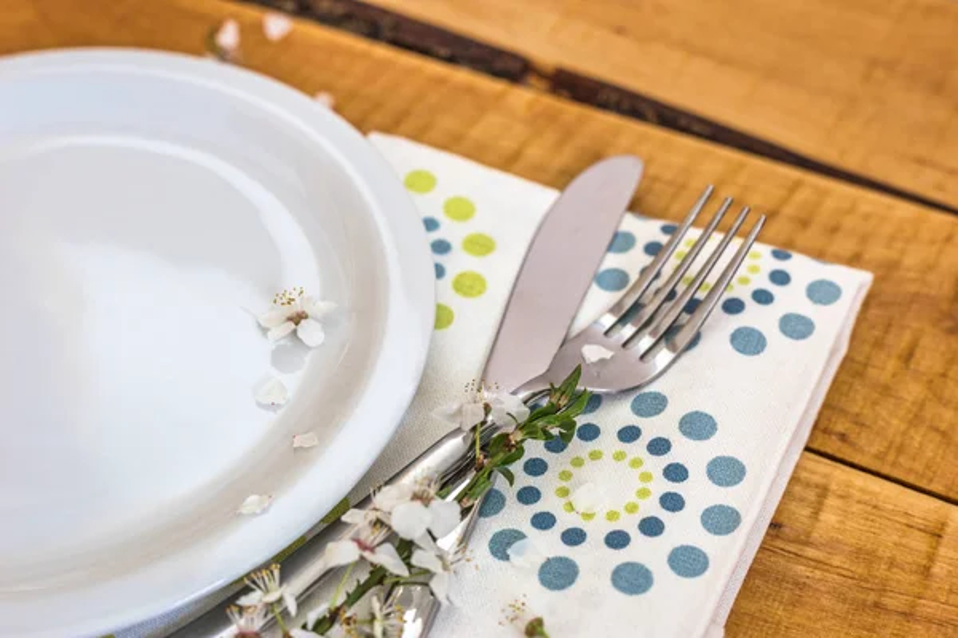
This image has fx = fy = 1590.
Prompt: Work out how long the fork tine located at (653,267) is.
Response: Taking its longest dimension, the fork tine located at (653,267) measures about 4.8 centimetres.

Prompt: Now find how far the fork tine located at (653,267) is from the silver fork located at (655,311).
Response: The direct distance between the silver fork located at (655,311) and the fork tine located at (653,267) works out to 1.4 centimetres.

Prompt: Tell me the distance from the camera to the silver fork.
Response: Seen from the camera, the silver fork lies at a depth of 41.8 centimetres.

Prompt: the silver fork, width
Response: To grasp the silver fork, the gripper must open about 2.1 centimetres.

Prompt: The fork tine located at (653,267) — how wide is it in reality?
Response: A gripper closing on the fork tine located at (653,267) needs an opening of about 0.3 centimetres.

